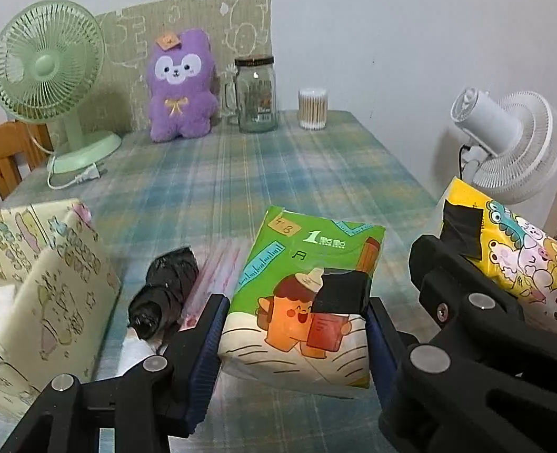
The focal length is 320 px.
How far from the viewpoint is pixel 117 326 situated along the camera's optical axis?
0.243 metres

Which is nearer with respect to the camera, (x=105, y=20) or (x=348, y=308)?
(x=348, y=308)

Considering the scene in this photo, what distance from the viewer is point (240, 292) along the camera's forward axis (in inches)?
4.49

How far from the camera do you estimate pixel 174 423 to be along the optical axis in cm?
6.5

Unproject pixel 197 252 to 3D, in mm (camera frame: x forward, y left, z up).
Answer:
(319, 81, -26)

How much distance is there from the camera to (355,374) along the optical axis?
0.306 feet

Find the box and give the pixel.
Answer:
(0, 304)

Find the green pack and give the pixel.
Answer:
(306, 299)

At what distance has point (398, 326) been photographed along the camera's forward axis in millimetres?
232

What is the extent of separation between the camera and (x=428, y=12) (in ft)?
1.875

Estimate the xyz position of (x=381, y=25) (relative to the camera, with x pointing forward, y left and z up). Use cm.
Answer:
(58.8, -22.2, 44.2)

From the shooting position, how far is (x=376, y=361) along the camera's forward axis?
8.8 centimetres

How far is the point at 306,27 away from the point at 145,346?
25.32 inches

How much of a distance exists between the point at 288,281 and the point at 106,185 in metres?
0.446

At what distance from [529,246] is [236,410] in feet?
0.624

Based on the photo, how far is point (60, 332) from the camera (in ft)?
0.552

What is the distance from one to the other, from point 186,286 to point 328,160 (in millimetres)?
315

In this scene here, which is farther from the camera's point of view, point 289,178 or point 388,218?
point 289,178

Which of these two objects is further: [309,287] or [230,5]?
[230,5]
